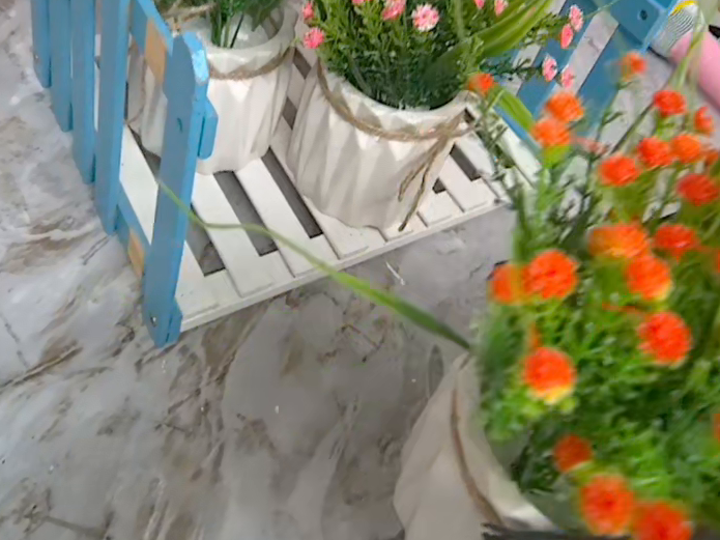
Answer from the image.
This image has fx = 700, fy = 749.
**Question:** ok so the spot at (x=694, y=281) and the spot at (x=188, y=304), which one is further away from the camera in this shot
**Answer:** The spot at (x=188, y=304).

**Question:** Estimate the distance from the camera to the spot at (x=420, y=164).
**Answer:** 36.5cm.

**Question:** is the spot at (x=339, y=44) further away than 20cm from cam
Write 1 for yes and 0 for no.
**Answer:** 1

**Question:** What's the depth of the spot at (x=76, y=90) in this frame?
**Answer:** 34.6cm.

**Question:** Report the depth value at the spot at (x=348, y=290).
**Answer:** 39.7cm.

